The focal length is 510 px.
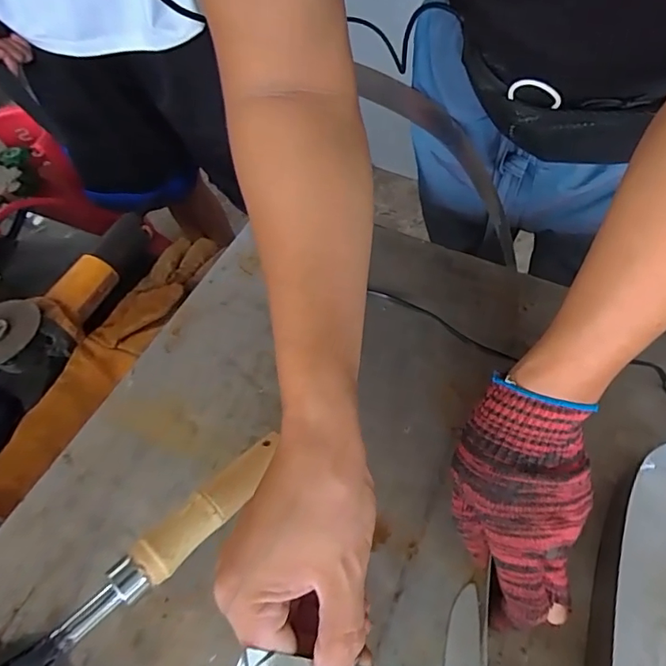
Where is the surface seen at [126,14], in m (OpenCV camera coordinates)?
(-0.268, -0.420, 0.662)

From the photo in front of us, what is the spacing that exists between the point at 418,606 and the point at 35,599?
10.68 inches

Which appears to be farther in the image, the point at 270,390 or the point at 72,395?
the point at 72,395

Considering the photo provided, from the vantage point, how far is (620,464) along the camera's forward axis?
0.378 m

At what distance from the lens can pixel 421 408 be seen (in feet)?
1.401

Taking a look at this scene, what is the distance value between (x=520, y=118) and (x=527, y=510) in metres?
0.343

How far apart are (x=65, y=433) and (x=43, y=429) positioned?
0.023m

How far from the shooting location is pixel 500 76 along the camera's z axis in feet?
1.366

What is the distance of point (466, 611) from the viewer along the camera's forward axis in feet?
1.171

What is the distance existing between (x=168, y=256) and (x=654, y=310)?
64.5 cm

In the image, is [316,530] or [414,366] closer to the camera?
[316,530]

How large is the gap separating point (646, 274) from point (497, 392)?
0.116 m

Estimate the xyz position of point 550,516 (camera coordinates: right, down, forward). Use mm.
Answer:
(134, 111, 312)

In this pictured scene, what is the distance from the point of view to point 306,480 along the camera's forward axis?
0.874 feet

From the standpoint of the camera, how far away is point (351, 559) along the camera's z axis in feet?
0.860

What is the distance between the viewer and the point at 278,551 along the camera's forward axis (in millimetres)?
259

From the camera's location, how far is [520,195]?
57.2cm

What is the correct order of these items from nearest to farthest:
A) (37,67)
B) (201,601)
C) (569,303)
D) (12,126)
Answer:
(569,303)
(201,601)
(37,67)
(12,126)

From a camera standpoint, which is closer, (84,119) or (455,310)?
(455,310)

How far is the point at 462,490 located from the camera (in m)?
0.332

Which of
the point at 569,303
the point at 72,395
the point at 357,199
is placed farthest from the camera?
the point at 72,395

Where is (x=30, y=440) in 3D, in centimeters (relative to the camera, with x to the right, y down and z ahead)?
(-35.0, 12.1, 65.7)

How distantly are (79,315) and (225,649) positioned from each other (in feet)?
1.576
